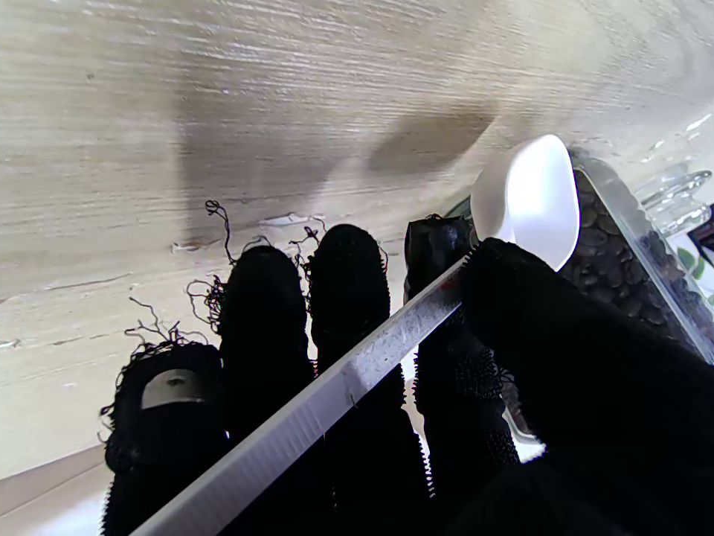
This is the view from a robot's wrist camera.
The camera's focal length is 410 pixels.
Camera-to-surface at (x=660, y=311) range? A rough figure will do.
Somewhere near 168 millimetres.
Which sits in front relative to the camera, the surface at (x=142, y=26) or the surface at (x=479, y=46)?
The surface at (x=142, y=26) is in front.
What's the camera's distance to the surface at (x=86, y=80)? A rough figure will do.
Approximately 78 millimetres.
Could you estimate how far the surface at (x=162, y=263) is from the camera? A rough figure will do.
147 millimetres.
Does the gap between the lens and the surface at (x=105, y=101) exceed 200 millimetres?
No.
If you stretched a string from the surface at (x=162, y=263) straight to the surface at (x=479, y=46), how long would it be? A rough figure will do.
Roughly 124 millimetres in a straight line.
